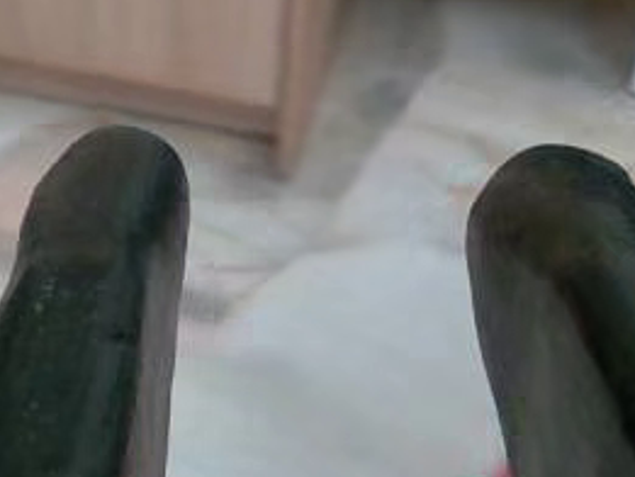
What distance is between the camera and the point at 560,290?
0.081 meters

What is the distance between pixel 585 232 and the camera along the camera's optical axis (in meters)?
0.085

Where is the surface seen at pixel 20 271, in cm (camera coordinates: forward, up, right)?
(7.7, -0.3, -2.3)

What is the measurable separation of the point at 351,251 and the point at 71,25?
0.331 metres

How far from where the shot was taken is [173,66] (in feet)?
2.950

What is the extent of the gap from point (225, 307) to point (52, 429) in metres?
0.806

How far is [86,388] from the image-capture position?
0.063 meters

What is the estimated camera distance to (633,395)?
2.70 inches

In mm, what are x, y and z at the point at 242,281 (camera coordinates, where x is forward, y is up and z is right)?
(883, -37, -69)

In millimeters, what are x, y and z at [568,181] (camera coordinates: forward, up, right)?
(94, 5, 23)

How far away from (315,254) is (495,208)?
816 mm

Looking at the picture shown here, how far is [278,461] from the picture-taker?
0.768 metres

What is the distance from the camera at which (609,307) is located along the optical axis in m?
0.075

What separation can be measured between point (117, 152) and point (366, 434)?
715 millimetres

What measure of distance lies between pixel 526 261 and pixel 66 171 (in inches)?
1.76

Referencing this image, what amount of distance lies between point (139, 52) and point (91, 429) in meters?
0.867

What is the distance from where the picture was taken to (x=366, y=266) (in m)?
0.911

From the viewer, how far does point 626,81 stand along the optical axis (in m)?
1.152
